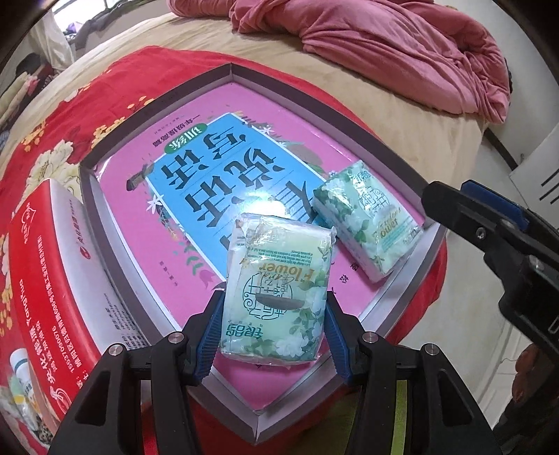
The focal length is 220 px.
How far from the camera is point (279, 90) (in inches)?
7.64

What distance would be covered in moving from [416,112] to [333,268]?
11.77 inches

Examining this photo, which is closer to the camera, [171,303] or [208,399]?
[208,399]

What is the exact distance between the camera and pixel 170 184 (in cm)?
17.2

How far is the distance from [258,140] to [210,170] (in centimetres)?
5.4

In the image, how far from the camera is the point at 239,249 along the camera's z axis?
0.347 feet

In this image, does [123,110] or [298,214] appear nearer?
[298,214]

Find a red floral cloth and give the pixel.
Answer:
(70, 114)

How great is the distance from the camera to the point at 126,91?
24.4 cm

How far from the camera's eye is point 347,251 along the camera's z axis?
0.154 metres

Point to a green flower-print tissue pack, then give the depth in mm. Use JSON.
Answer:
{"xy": [279, 266], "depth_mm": 106}

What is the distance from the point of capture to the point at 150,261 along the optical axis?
5.91 inches

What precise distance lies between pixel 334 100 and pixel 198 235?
20.4 centimetres

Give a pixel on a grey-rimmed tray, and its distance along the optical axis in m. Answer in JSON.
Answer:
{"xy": [244, 406], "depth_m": 0.113}

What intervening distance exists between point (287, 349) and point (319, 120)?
200 millimetres

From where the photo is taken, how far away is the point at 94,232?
0.416 feet

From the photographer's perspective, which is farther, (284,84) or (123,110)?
(123,110)

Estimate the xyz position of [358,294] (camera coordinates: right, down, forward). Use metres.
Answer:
(0.059, 0.039, 0.143)

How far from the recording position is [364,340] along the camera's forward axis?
0.237ft

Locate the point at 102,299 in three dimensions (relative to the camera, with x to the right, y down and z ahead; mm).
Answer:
(-98, 34, 90)
